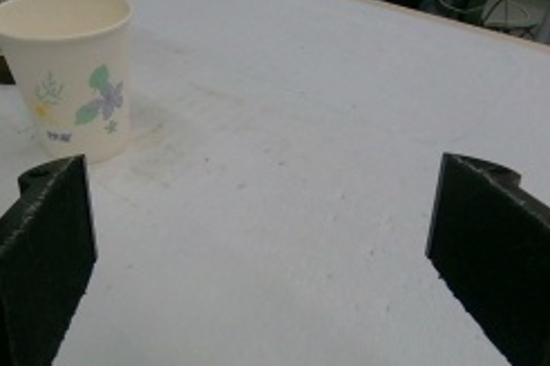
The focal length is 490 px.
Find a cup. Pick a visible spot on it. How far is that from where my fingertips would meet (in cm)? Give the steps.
Where the fingertips would meet: at (261, 239), depth ≈ 11.2 cm
Cup: at (65, 70), depth ≈ 23.9 cm
Forward = object depth - fingertip depth = 23.9 - 11.2 = 12.7 cm
Right of the fingertips ≈ -8.6 cm
Down from the fingertips ≈ -7.6 cm
Total distance = sqrt(forward^2 + right^2 + down^2) = sqrt(12.7^2 + (-8.6)^2 + (-7.6)^2) = 17.1 cm
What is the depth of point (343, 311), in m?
0.21
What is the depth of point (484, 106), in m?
0.34
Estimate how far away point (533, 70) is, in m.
0.39
